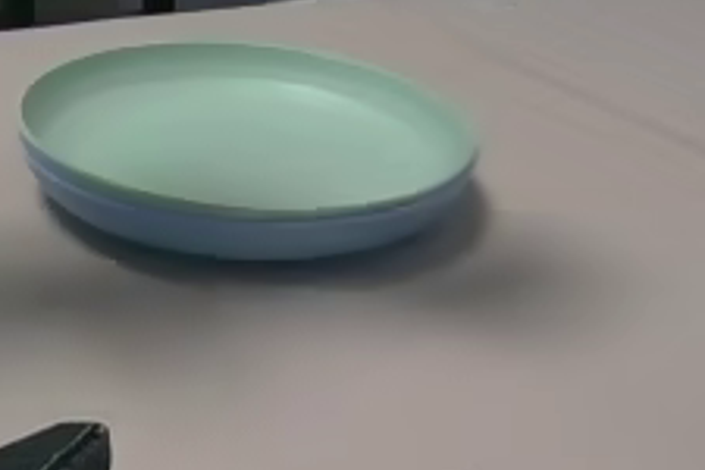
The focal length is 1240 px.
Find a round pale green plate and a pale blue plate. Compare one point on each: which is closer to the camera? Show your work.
Round pale green plate: pixel (258, 126), depth ≈ 55.9 cm
Pale blue plate: pixel (258, 230), depth ≈ 43.4 cm
Comparison: 43.4 < 55.9
Closer to the camera: pale blue plate
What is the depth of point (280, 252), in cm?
44.6
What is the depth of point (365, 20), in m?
0.779
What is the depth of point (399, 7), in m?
0.809
